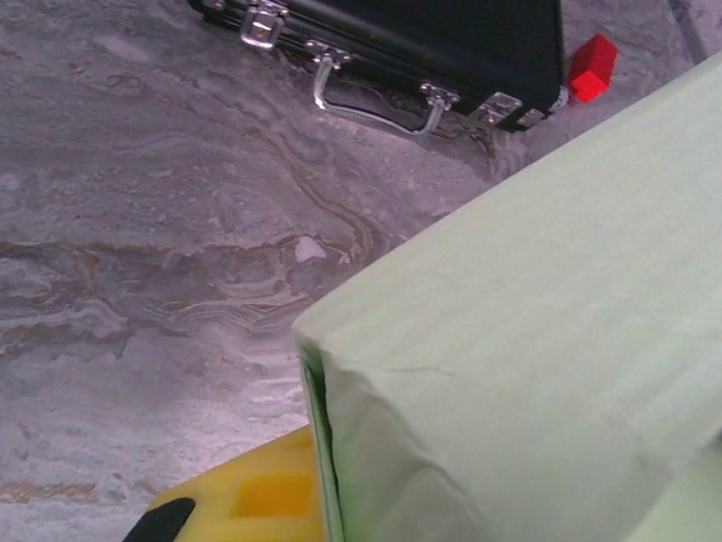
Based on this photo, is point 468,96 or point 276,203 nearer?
point 276,203

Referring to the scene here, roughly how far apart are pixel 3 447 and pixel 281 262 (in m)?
0.180

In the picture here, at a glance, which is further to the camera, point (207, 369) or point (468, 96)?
point (468, 96)

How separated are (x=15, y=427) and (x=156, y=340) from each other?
7.9 centimetres

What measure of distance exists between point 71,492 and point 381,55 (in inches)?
13.12

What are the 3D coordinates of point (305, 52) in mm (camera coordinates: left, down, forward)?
(41, -161, 357)

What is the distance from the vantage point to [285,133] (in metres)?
0.351

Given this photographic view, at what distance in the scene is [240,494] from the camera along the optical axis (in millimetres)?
66

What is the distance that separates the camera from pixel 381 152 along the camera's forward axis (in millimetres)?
383

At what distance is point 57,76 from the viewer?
0.965 feet

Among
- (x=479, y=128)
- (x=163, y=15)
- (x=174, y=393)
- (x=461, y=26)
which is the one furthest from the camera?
(x=479, y=128)

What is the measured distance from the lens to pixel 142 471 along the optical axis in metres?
0.266

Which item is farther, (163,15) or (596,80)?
(596,80)

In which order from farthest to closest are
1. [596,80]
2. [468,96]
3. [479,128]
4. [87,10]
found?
[596,80], [479,128], [468,96], [87,10]

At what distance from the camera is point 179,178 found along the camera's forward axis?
312mm

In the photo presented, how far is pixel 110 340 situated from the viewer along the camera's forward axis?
27.4cm

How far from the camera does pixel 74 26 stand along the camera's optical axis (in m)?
0.305

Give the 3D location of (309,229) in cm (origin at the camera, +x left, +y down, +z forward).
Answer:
(3.6, -2.9, 34.2)

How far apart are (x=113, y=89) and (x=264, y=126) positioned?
9.8 centimetres

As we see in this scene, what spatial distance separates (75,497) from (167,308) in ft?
0.355

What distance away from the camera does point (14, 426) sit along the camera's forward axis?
0.246m

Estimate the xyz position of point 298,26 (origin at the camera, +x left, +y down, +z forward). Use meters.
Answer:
(0.043, -0.167, 0.330)

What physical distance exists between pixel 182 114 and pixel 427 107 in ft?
0.645
